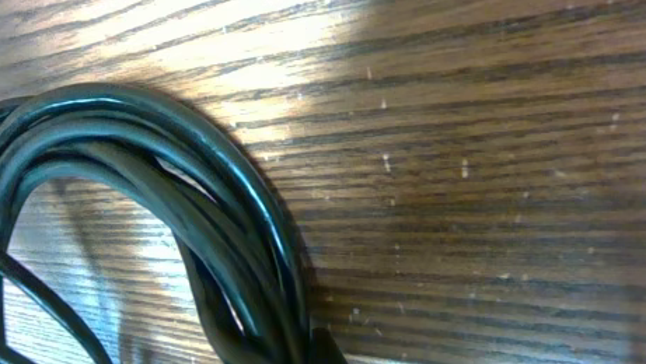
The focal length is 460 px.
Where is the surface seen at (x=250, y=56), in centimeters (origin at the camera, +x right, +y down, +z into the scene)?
(-1.3, -2.3, 8.3)

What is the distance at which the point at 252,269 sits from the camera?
0.086 metres

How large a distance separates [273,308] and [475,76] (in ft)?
0.178

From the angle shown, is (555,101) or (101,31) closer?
(555,101)

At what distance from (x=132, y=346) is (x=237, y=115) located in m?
0.091

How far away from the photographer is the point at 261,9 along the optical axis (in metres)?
0.078

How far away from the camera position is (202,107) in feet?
0.301

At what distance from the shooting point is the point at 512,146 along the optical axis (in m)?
0.069

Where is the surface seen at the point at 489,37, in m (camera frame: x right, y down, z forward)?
(0.023, -0.020, 0.065)

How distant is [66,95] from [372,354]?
8.5cm

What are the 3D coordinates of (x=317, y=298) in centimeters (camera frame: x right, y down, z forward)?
(-0.1, 2.5, 9.7)

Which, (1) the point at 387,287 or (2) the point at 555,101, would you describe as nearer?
(2) the point at 555,101

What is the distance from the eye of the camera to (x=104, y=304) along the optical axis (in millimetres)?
136

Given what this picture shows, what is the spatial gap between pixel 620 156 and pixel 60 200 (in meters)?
0.132

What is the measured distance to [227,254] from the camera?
0.278 ft

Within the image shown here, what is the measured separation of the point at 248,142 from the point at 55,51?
0.186ft

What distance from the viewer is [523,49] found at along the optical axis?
6.4 cm

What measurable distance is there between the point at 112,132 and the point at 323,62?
0.154 feet

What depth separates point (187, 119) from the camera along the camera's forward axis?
8.8 cm

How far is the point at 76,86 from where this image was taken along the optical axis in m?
0.095
